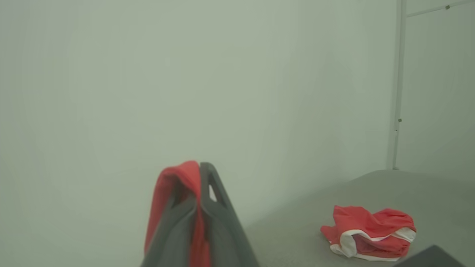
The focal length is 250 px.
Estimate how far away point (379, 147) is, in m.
1.35
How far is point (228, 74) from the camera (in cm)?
76.5
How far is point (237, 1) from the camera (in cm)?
73.3
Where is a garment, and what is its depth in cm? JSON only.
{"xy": [372, 237], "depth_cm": 48.5}
